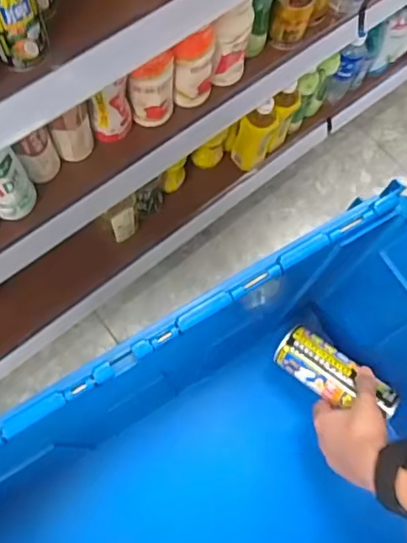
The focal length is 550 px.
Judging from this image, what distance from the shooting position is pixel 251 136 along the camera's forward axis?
989 mm

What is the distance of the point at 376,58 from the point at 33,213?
77.9 centimetres

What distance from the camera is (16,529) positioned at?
0.657 meters

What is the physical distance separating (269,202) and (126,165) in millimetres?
524

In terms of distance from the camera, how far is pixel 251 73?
34.25 inches

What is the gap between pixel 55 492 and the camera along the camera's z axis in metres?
0.676

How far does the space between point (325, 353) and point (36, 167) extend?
0.439 m

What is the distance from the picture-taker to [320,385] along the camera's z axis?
633 millimetres

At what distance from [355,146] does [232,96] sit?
585 mm

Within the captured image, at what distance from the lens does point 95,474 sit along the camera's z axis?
69.3 centimetres

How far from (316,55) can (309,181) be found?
427mm

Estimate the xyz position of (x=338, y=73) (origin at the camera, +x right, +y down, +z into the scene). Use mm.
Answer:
(263, -394, 1053)

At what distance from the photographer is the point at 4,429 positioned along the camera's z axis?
0.413 m

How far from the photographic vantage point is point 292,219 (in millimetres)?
1282

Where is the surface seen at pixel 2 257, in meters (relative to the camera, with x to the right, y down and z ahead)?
(-0.283, -0.024, 0.762)

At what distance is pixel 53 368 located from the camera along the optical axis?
3.781ft

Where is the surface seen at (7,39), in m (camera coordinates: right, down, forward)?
(-0.173, -0.206, 0.454)
